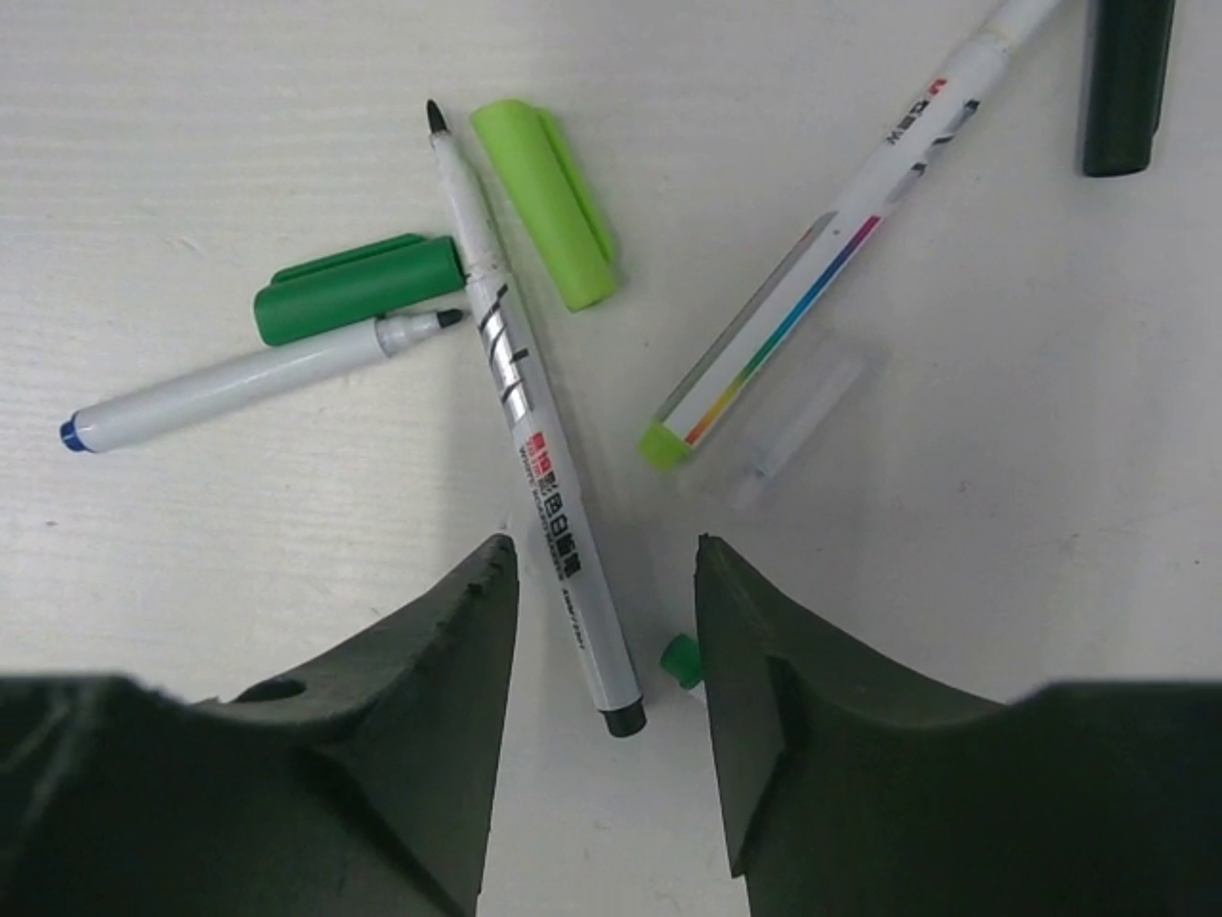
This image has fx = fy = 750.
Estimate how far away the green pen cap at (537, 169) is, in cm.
13.7
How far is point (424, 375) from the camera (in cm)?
15.6
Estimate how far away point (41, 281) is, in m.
0.16
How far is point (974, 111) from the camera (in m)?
0.14
